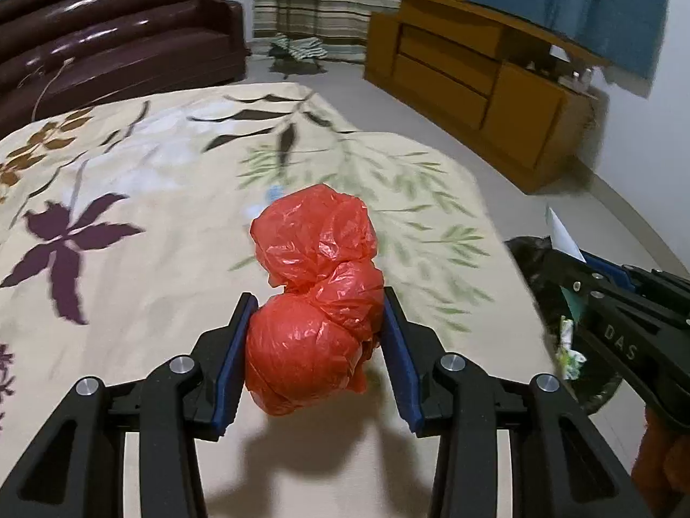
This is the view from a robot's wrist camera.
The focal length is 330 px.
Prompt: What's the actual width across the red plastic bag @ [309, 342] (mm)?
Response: Roughly 36 mm

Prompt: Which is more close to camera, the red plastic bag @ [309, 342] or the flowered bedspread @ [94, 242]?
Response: The red plastic bag

